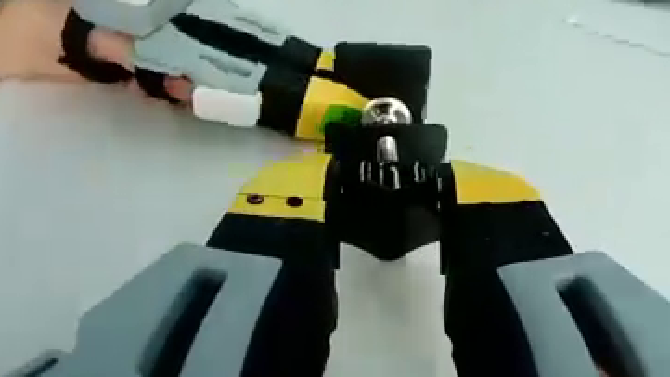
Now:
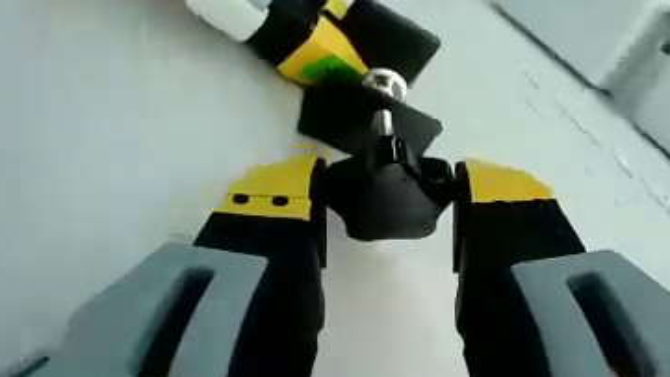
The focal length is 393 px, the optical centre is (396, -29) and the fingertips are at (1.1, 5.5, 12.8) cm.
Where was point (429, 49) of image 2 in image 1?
[422, 60]
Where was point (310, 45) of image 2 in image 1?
[308, 105]
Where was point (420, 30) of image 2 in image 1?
[404, 48]
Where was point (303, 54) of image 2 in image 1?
[307, 115]
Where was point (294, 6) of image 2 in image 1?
[282, 79]
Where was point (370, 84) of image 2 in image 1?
[369, 118]
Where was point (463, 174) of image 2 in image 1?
[450, 178]
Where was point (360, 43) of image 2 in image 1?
[359, 83]
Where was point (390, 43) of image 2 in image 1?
[383, 72]
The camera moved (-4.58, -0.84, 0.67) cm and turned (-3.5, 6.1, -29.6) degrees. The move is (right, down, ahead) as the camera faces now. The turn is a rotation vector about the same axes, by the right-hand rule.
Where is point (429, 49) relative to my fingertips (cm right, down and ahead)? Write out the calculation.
Same point in image 1: (422, 60)
Lens distortion: small
Corrected for the turn = (422, 60) rotated by (3.5, -6.1, 29.6) degrees = (341, 27)
Disparity in x = 341 - 429 = -88 px
Pixels from centre = 341 - 396 = -55 px
Depth = (focal length × move right - pixels from centre × move ahead) / disparity = (393 × (-4.58) - (-55) × 0.67) / (-88) = (-1799.94 - (-36.85)) / (-88) = -1763.09 / (-88) = 20.0 cm
Right of the camera = (x - centre x) × depth / focal length = (429 - 396) × 20.0 / 393 = 1.7 cm
Down from the camera = (y - centre y) × depth / focal length = (49 - (-29)) × 20.0 / 393 = 4.0 cm
Offset = (right, down, depth) - fingertips = (1.7, 4.0, 20.0) - (1.1, 5.5, 12.8) = (0.6, -1.5, 7.2) cm
Between the fingers? no
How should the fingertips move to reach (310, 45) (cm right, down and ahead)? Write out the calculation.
Same point in image 1: (308, 105)
Lens distortion: too large to triangulate
Depth ≈ 16.1 cm
Right of the camera = (x - centre x) × depth / focal length = (310 - 396) × 16.1 / 393 = -3.5 cm
Down from the camera = (y - centre y) × depth / focal length = (45 - (-29)) × 16.1 / 393 = 3.0 cm
Offset = (right, down, depth) - fingertips = (-3.5, 3.0, 16.1) - (1.1, 5.5, 12.8) = (-4.6, -2.5, 3.3) cm
Between the fingers? no
